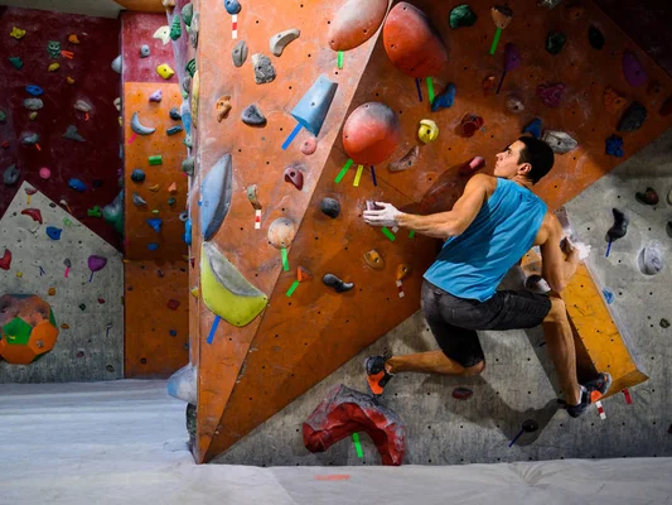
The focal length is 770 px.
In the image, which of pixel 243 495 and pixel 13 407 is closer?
pixel 243 495

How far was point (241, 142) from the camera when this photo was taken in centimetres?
297

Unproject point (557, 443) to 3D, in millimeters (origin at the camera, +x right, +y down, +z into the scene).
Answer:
(923, 795, 3187)

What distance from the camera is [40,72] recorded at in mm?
5888

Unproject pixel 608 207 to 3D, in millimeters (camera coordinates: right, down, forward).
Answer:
(1131, -186, 3181)

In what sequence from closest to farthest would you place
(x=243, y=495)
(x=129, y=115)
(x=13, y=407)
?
(x=243, y=495)
(x=13, y=407)
(x=129, y=115)

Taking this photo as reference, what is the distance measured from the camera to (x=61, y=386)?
5.84m

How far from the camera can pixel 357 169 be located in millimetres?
2904

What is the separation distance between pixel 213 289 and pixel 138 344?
11.8 ft

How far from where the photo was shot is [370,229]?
117 inches

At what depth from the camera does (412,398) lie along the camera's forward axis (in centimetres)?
308

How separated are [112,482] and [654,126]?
255 cm

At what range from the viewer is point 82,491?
8.75 ft

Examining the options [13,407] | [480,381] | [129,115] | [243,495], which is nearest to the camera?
[243,495]

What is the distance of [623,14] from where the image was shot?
9.90ft

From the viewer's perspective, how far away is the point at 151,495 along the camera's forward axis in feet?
8.60

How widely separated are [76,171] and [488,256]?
424cm

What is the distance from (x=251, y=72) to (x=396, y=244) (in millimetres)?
868

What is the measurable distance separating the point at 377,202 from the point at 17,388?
4007 millimetres

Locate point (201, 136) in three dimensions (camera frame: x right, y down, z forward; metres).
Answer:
(-0.53, -0.45, 3.01)

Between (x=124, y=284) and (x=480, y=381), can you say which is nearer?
(x=480, y=381)

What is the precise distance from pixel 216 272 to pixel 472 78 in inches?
48.7
